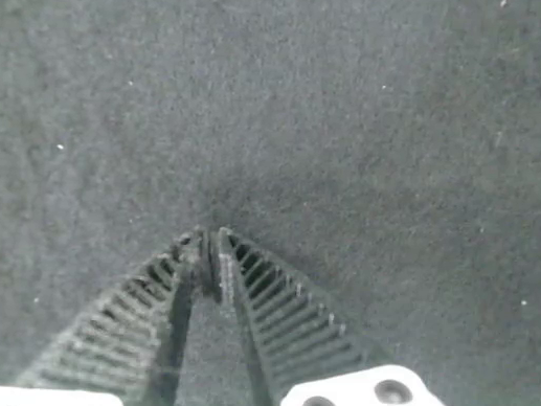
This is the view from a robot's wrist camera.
Estimate the camera's range to the point at (414, 331). Report lengths in cm. Number only. Answer: 14.0
what depth is the point at (382, 127) at
Report lengths in cm. Number only. Answer: 12.7
Quick one: depth of the point at (360, 115) (cm)? Number only. Answer: 12.5
